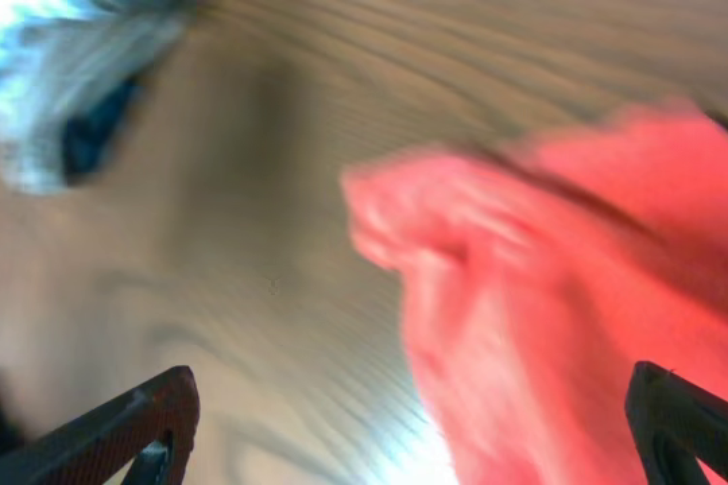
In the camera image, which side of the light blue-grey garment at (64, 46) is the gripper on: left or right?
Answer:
right
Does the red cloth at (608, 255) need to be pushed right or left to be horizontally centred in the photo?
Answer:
left
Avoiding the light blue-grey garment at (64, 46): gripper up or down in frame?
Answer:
down
